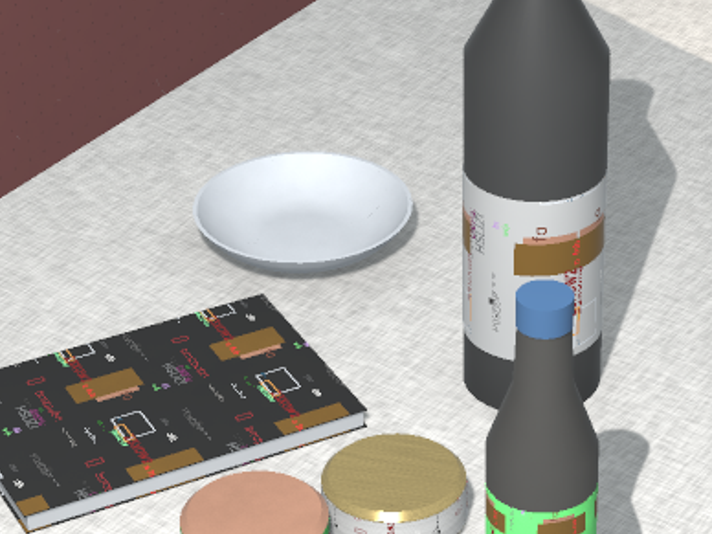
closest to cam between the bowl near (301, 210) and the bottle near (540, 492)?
The bottle.
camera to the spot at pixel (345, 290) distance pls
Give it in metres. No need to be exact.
Roughly 1.8 m.
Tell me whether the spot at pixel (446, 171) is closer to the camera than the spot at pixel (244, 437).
No.
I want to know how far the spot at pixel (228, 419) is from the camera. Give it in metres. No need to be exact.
Roughly 1.7 m.
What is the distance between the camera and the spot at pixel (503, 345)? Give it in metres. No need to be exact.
Roughly 1.6 m.
